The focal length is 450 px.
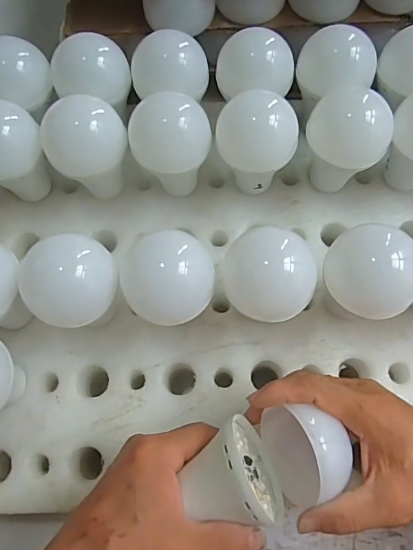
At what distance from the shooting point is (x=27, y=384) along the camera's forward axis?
0.36 metres

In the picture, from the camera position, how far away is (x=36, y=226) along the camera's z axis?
0.41m

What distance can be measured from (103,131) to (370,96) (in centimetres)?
21.6

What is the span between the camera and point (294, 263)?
30.2cm

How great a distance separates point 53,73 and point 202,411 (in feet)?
1.00

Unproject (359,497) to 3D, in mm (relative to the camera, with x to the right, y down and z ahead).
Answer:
(90, 131, 267)

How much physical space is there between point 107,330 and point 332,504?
209 millimetres

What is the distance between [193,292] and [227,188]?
150mm

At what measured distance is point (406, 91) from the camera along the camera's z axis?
1.201 ft

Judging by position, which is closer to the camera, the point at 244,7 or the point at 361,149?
the point at 361,149

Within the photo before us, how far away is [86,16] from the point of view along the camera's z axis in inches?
16.07

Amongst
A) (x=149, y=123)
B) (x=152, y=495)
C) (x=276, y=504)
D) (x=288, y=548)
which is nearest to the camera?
(x=152, y=495)

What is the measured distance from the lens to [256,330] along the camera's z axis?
370mm

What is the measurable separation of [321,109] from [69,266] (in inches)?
8.96

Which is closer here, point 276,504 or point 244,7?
point 276,504

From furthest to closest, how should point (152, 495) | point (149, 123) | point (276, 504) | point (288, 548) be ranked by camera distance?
point (288, 548), point (149, 123), point (276, 504), point (152, 495)

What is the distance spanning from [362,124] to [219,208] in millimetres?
142

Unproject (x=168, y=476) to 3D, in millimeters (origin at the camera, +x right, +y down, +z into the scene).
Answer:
(-23, 121, 275)

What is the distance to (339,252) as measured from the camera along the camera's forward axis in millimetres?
305

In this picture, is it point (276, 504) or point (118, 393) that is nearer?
point (276, 504)

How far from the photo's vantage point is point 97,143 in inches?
13.81

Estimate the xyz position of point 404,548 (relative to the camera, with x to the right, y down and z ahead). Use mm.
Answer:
(166, 229, 383)

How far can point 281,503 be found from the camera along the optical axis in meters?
0.30
